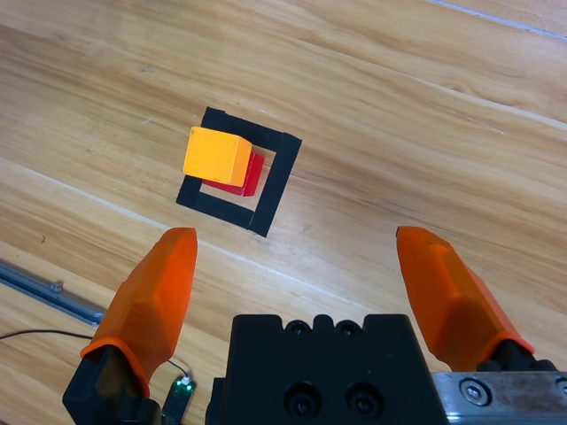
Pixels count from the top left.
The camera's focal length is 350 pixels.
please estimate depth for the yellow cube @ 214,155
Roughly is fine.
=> In this image, the depth of the yellow cube @ 214,155 is roughly 27 cm.
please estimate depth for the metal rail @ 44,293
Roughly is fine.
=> In this image, the depth of the metal rail @ 44,293 is roughly 38 cm.
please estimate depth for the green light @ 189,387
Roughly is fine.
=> In this image, the depth of the green light @ 189,387 is roughly 36 cm.
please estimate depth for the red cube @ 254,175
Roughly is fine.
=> In this image, the depth of the red cube @ 254,175 is roughly 32 cm.
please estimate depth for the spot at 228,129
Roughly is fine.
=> In this image, the depth of the spot at 228,129 is roughly 35 cm.
